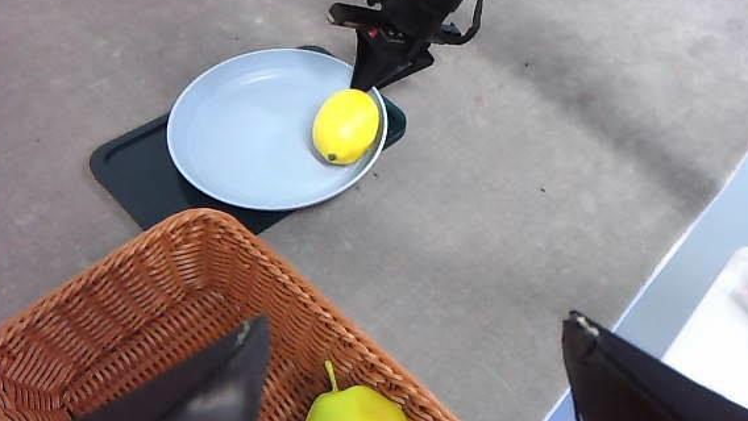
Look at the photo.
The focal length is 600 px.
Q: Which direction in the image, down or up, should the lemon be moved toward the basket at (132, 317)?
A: down
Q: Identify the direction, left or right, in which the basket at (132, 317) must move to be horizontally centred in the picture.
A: right
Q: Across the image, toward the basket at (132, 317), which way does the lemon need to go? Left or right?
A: left
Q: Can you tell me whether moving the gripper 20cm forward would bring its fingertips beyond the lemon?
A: no
